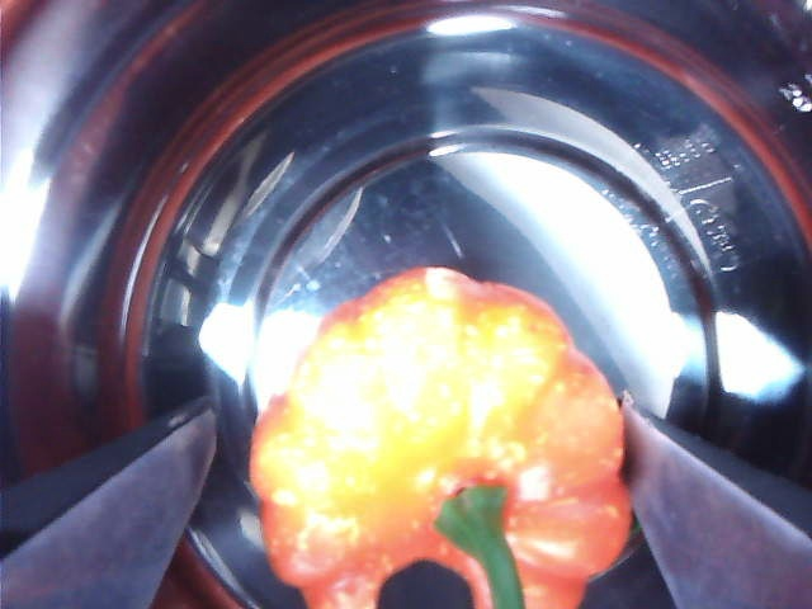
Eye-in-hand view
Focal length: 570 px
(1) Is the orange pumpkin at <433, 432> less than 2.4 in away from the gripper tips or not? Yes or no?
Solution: Yes.
